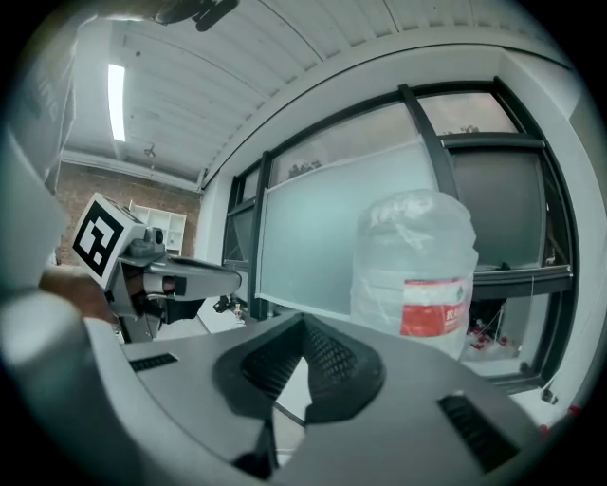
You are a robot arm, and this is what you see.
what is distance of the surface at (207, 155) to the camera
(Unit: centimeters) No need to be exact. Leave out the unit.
208
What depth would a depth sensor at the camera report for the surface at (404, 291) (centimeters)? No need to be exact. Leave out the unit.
18
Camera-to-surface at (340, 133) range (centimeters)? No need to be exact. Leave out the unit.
115
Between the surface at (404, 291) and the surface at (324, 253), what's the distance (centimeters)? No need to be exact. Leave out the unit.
93
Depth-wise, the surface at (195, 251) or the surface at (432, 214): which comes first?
surface at (432, 214)
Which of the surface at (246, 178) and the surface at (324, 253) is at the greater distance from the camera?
surface at (246, 178)
